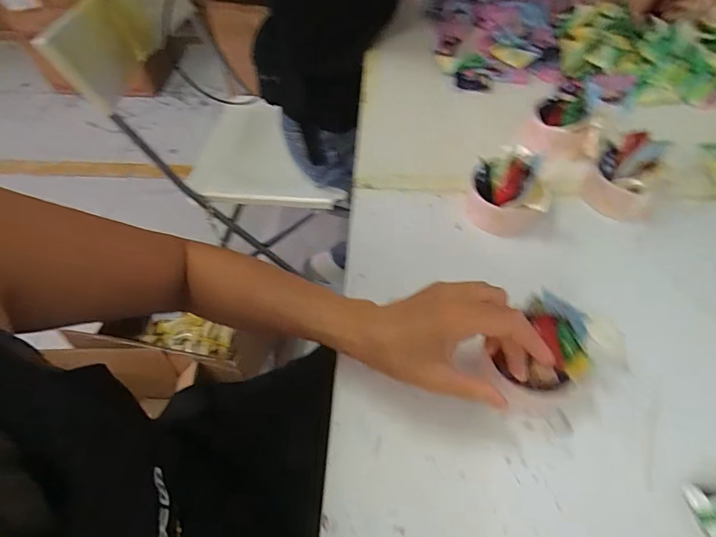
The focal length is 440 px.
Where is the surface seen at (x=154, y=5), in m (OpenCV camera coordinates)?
(-0.444, -0.574, 0.964)

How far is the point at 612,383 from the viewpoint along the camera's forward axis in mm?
389

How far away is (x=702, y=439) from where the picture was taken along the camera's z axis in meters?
0.36

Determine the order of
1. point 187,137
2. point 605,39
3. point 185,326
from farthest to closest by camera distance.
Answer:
point 187,137
point 185,326
point 605,39

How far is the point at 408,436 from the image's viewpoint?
370mm

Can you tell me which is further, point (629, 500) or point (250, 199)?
point (250, 199)

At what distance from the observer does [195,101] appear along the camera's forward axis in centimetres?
221.6

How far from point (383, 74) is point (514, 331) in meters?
0.55

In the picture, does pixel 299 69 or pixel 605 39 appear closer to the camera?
pixel 605 39

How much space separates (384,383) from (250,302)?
137 mm

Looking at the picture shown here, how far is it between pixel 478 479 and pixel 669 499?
0.461ft

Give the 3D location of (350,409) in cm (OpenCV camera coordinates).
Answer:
(-0.7, 12.2, 38.3)

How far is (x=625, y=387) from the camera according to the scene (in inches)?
15.26

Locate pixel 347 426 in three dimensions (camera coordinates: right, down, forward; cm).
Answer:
(-0.9, 13.5, 37.7)

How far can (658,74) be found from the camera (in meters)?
0.65

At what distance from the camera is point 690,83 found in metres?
0.65

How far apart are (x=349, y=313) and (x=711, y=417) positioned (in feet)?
1.03

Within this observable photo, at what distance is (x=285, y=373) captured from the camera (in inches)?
24.44

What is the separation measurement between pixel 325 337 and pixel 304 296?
0.136 ft

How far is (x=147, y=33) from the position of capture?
0.98 metres

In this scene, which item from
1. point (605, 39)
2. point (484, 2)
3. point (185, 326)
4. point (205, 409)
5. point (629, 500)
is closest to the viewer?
point (629, 500)

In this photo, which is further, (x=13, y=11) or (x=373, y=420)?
(x=13, y=11)

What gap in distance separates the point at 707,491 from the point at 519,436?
0.14m
